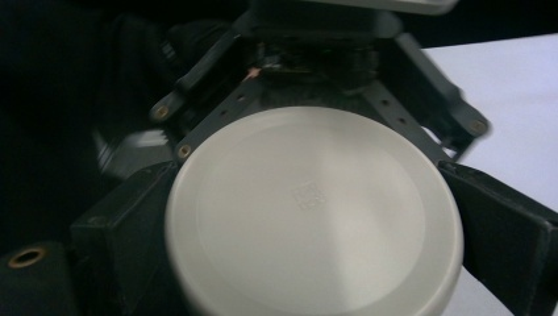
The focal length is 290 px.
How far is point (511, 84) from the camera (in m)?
0.385
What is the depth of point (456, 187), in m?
0.080
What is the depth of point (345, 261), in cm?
6.6
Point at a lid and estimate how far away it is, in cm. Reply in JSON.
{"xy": [315, 224], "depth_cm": 7.2}
